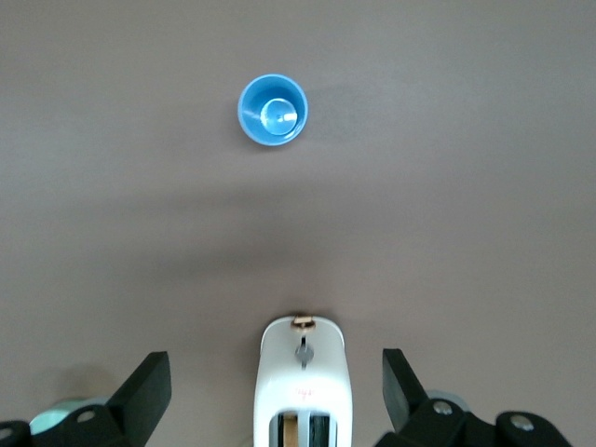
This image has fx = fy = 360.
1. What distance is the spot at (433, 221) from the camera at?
Around 55.8 cm.
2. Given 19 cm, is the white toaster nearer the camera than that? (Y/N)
N.
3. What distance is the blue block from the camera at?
Not in this picture.
